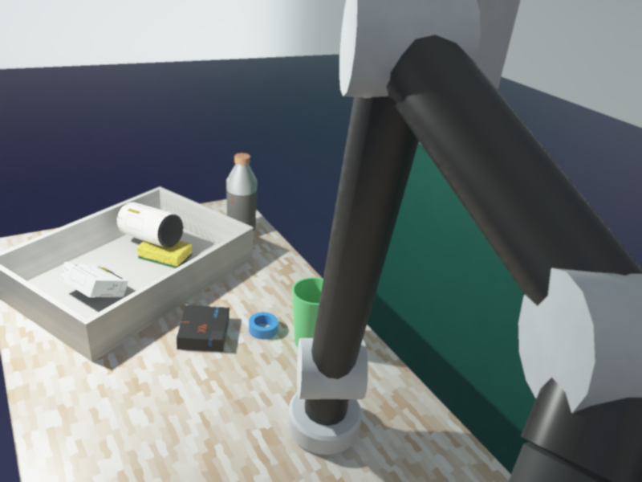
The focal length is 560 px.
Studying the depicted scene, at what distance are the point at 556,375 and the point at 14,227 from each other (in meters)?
2.711

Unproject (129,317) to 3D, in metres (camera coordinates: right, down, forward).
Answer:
(-0.303, 0.121, 0.880)

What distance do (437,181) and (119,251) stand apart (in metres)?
0.686

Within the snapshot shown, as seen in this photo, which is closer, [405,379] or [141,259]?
[405,379]

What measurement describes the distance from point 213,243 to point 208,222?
0.045m

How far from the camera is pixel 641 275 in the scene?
0.287 metres

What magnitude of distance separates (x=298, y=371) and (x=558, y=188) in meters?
0.485

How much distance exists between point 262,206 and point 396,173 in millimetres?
2494

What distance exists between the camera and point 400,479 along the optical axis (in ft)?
2.356

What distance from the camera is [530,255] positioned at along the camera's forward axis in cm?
30.8

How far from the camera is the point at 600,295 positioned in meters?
0.269

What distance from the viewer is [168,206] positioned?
1.199 metres

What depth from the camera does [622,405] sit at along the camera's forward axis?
0.266 m

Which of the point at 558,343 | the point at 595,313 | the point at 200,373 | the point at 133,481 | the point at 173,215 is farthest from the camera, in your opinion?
the point at 173,215

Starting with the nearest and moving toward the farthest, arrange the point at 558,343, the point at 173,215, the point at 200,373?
1. the point at 558,343
2. the point at 200,373
3. the point at 173,215

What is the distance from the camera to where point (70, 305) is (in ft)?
3.114

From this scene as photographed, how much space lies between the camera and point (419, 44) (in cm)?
36.4

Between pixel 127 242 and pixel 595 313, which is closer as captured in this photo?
pixel 595 313

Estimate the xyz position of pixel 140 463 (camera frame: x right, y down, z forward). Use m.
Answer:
(-0.229, 0.281, 0.704)

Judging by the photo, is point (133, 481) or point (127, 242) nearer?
point (133, 481)

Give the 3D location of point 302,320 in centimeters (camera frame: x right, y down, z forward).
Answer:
(-3.0, 12.5, 87.1)

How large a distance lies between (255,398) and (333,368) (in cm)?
19.8

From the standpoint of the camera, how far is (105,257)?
42.57 inches
